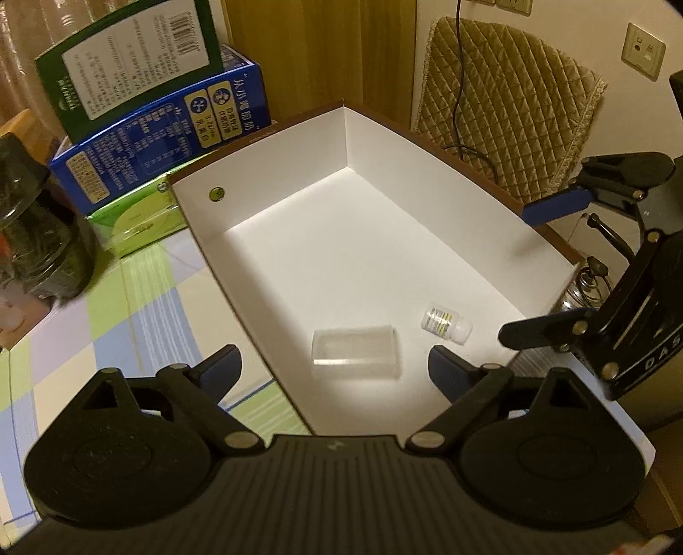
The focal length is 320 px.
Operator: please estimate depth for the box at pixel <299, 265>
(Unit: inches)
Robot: 14.6
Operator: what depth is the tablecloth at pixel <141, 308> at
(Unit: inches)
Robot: 13.8
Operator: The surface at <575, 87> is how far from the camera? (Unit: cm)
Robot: 39.2
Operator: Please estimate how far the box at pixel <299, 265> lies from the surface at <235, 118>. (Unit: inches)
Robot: 7.8
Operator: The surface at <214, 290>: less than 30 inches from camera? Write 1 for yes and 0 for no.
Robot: 1
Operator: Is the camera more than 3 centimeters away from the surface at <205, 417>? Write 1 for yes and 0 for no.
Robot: 1
